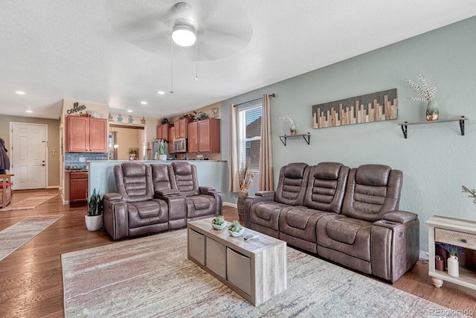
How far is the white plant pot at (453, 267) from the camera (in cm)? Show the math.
Edges: (452, 255), (453, 277)
Physical size ≈ 19.4 cm
Apparent size = sqrt((453 - 452)^2 + (277 - 255)^2) = 22 px
Focal length ≈ 230 px
Distance from the camera = focal length * physical size / apparent size = 230 * 19.4 / 22 = 202.8 cm
